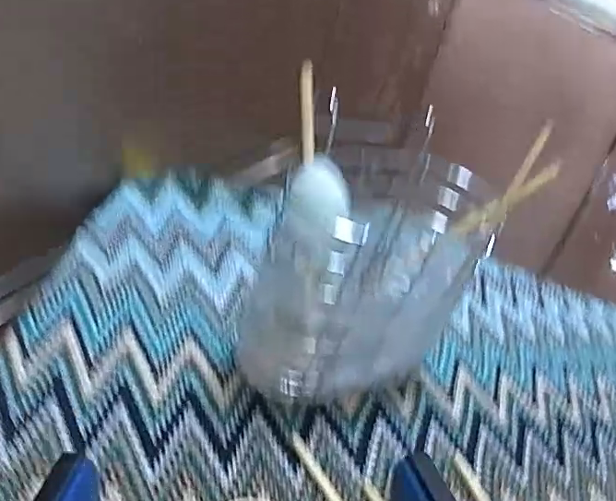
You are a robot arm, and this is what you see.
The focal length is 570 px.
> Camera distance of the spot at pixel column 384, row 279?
about 29.1 cm
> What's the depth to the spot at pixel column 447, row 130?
about 129.7 cm
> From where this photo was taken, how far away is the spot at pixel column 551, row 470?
about 35.4 cm
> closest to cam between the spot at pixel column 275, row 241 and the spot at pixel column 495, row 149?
the spot at pixel column 275, row 241
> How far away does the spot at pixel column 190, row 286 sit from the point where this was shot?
about 40.6 cm
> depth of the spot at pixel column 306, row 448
about 31.7 cm
